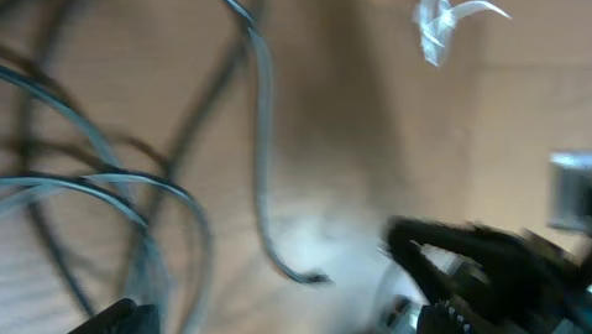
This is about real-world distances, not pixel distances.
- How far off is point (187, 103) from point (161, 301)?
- about 115 mm
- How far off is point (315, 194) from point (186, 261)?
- about 143 mm
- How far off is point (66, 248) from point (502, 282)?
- about 221 mm
